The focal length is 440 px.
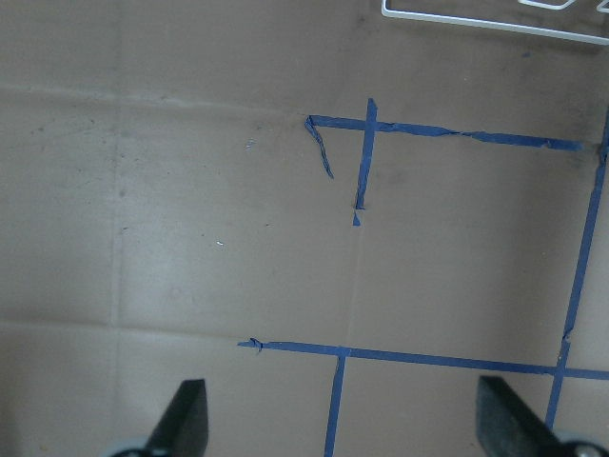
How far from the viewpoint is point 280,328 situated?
18.83 inches

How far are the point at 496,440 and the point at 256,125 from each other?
0.371 metres

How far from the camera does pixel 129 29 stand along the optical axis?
0.429 metres

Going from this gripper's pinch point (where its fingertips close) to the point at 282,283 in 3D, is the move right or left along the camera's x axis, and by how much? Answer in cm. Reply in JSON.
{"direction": "left", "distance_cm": 3.8}

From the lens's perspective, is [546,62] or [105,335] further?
[105,335]

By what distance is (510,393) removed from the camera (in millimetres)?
130

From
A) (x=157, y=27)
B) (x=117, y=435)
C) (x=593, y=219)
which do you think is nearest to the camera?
(x=157, y=27)

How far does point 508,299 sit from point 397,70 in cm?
26.6

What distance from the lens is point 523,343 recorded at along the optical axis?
0.480 meters

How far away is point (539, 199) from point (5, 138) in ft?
1.799

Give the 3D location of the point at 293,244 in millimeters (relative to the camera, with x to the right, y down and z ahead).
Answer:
(-14, 16, 464)

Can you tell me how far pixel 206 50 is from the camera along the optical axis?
1.419 feet

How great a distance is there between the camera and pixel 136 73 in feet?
1.430

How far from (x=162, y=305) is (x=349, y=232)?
0.215m

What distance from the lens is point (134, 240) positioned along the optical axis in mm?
463

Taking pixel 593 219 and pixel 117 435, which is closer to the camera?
pixel 593 219

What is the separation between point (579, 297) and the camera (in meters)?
0.472

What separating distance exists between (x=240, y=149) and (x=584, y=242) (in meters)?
0.371

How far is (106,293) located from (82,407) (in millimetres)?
138

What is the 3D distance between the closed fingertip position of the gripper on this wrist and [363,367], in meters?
0.342

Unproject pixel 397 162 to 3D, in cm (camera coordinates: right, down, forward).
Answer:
(9.2, -6.7, 45.0)

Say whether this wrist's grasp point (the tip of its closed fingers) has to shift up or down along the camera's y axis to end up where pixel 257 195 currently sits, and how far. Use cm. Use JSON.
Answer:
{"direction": "up", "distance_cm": 9.1}

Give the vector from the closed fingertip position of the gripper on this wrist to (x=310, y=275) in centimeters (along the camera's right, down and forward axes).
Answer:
(-0.7, -0.8, 30.9)

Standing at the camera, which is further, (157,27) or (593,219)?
(593,219)

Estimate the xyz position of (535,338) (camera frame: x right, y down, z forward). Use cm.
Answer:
(24.8, 11.9, 47.9)

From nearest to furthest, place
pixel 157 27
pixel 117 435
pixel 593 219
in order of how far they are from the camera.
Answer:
pixel 157 27 → pixel 593 219 → pixel 117 435

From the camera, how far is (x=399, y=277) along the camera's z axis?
0.469m
